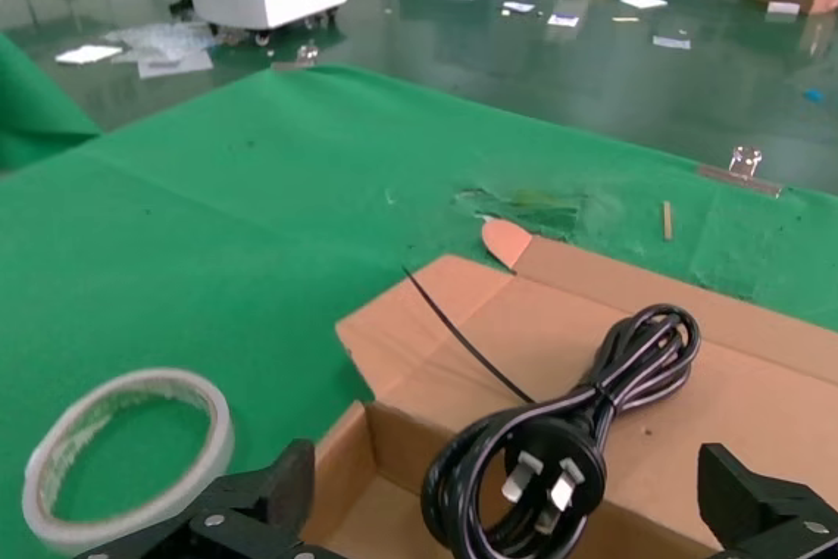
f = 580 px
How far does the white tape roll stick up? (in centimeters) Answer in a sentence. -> It's 1.5 cm tall.
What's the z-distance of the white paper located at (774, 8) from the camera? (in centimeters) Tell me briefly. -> 372.1 cm, roughly.
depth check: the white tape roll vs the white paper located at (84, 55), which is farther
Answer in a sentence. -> The white paper is deeper.
